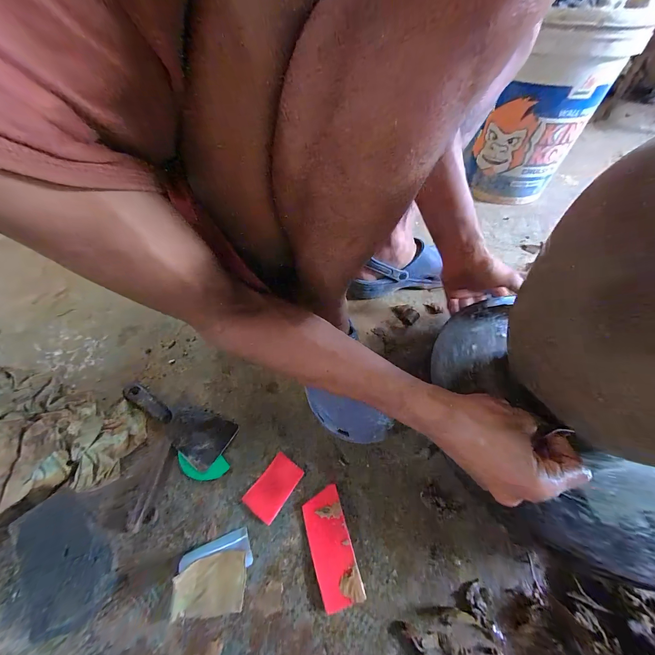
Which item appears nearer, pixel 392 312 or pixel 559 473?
pixel 559 473

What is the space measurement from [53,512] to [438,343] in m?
0.520

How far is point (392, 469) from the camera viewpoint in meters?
0.379

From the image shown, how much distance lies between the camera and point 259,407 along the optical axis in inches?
17.02

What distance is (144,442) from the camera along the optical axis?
1.298 feet

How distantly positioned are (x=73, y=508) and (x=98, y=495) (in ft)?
0.079

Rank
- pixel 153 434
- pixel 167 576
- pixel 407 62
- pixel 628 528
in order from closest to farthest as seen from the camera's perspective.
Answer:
pixel 407 62
pixel 628 528
pixel 167 576
pixel 153 434

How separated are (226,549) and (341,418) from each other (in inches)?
7.71

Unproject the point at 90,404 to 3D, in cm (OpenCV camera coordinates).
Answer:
(-33.0, 10.7, 38.4)

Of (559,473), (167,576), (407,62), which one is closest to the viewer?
(407,62)

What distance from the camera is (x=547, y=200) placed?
0.812 meters

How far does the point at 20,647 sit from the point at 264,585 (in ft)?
0.802

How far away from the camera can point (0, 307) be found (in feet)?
1.922

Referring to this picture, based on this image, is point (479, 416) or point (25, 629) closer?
point (479, 416)

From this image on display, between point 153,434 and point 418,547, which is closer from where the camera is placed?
point 418,547

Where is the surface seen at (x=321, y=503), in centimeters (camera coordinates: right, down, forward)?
(-0.8, 22.2, 34.7)

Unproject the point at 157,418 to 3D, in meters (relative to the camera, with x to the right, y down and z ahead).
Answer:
(-0.251, 0.134, 0.408)

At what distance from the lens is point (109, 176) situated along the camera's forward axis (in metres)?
0.155

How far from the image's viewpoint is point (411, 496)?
359mm

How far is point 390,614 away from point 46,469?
1.425ft

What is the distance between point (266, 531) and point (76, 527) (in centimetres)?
22.4

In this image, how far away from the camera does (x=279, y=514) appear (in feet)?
1.131

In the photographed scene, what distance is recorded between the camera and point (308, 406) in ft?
1.397
